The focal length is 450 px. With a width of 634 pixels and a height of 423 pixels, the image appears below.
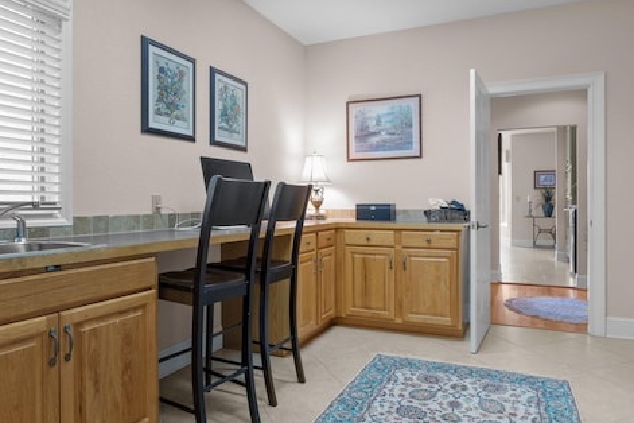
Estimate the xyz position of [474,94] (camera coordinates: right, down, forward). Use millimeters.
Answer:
(1027, -757, 2941)

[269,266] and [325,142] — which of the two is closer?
[269,266]

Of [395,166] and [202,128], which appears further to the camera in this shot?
[395,166]

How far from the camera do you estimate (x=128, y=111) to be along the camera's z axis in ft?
8.21

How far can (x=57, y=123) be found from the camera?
2.14m

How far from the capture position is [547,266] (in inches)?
273

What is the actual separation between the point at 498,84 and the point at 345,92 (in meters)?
1.37

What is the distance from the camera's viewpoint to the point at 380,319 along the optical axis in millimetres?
3539

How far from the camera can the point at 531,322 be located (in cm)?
379

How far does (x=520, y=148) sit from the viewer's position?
373 inches

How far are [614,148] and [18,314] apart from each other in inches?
151

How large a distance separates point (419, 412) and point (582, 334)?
202 centimetres

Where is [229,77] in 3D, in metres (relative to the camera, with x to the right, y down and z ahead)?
(-0.64, -0.98, 3.32)

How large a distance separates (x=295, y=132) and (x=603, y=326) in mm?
3028

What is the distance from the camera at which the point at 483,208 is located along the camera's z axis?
3.31 meters

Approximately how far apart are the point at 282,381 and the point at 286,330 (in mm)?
444

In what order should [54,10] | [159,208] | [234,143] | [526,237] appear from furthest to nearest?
[526,237]
[234,143]
[159,208]
[54,10]

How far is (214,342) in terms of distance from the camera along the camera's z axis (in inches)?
123

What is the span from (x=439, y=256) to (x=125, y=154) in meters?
2.24

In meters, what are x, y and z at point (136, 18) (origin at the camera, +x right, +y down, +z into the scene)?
(-1.01, -1.08, 2.55)

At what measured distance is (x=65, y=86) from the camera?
216cm

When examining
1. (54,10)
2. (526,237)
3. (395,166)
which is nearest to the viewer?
(54,10)
